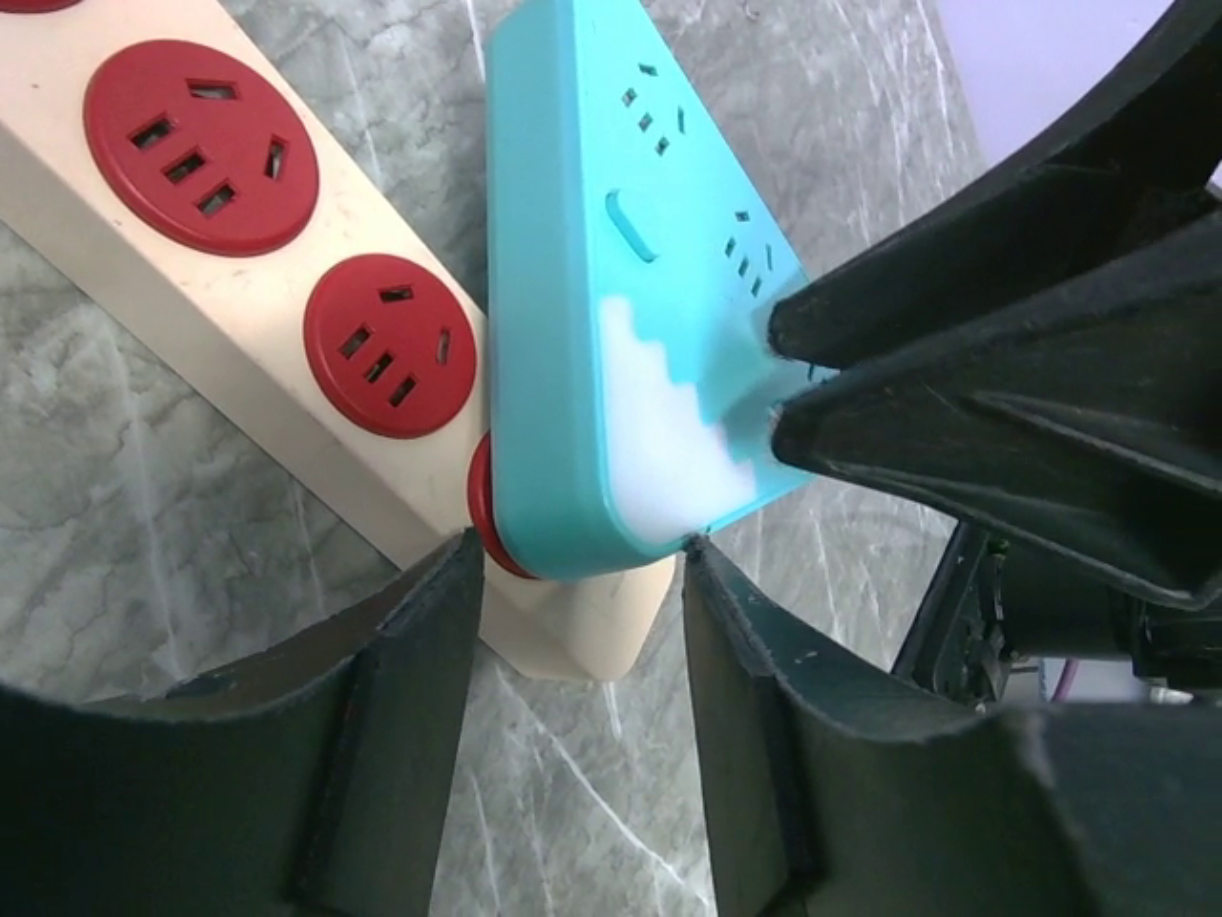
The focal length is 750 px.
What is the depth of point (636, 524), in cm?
13.2
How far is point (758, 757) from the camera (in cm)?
7.0
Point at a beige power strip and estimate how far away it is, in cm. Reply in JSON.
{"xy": [218, 316], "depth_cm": 12.1}
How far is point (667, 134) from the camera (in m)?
0.169
